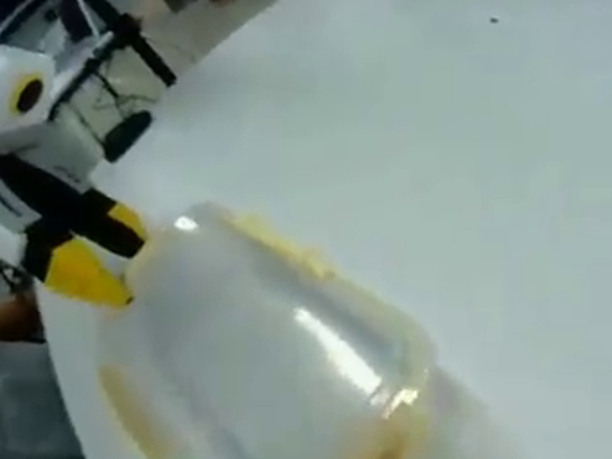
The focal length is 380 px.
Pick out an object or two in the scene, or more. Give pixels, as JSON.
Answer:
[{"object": "container", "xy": [266, 364]}]

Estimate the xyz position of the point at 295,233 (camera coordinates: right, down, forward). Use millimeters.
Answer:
(-8, 3, 275)

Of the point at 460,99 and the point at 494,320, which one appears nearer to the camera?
the point at 494,320

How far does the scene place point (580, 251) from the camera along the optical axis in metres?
0.175

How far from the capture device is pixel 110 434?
245 millimetres

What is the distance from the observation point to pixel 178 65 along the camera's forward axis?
2.934 metres

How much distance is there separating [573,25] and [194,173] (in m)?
0.447

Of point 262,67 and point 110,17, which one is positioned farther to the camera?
point 110,17

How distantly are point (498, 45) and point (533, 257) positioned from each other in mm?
247

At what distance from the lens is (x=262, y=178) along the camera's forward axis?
0.331m

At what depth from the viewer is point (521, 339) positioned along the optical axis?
16.5cm

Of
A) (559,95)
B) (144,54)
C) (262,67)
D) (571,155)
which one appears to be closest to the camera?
(571,155)

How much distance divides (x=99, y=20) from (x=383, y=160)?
0.751m

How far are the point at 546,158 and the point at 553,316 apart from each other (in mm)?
115

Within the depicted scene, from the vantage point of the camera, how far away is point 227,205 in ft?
1.091

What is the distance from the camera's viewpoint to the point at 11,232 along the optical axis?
0.155 metres

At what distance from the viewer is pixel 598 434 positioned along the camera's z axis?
119 mm

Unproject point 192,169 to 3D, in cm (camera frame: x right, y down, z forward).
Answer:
(-12.2, -6.8, 40.1)
